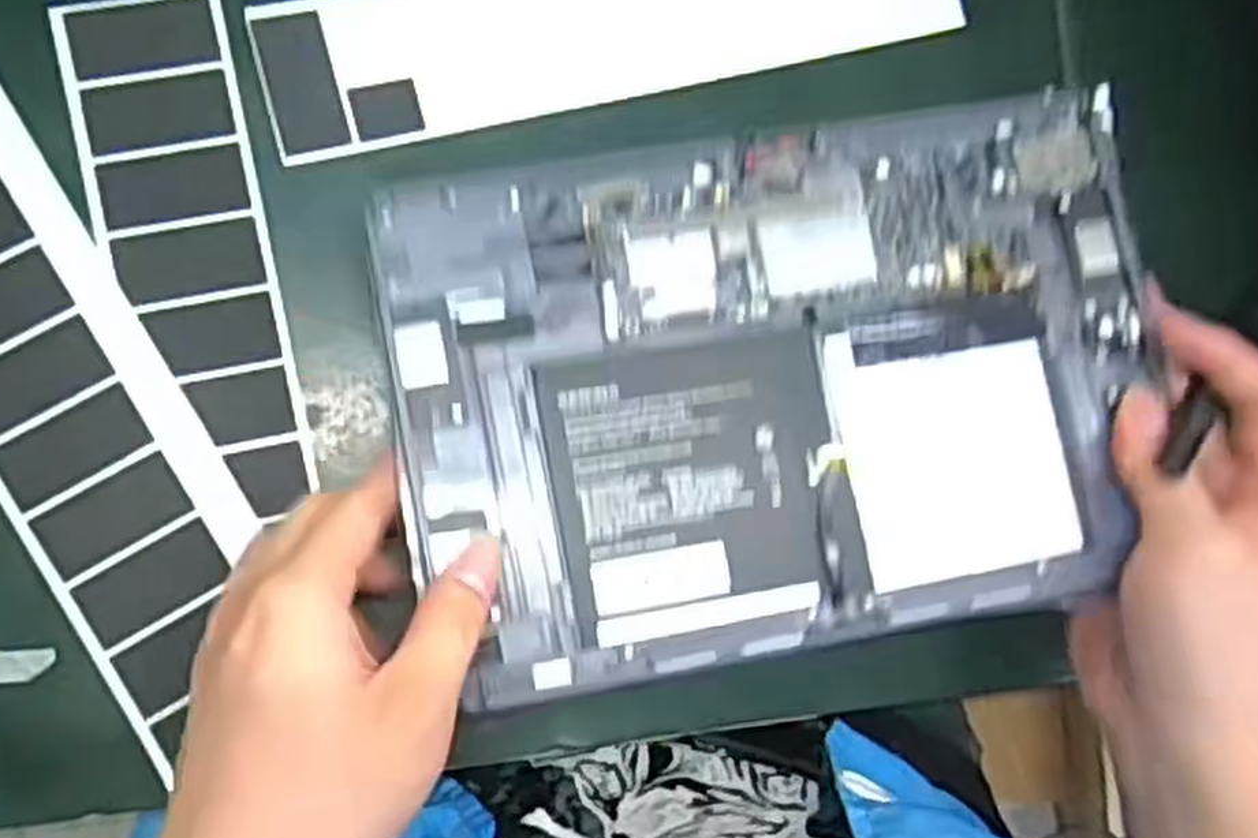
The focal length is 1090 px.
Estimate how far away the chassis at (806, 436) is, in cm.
35.9
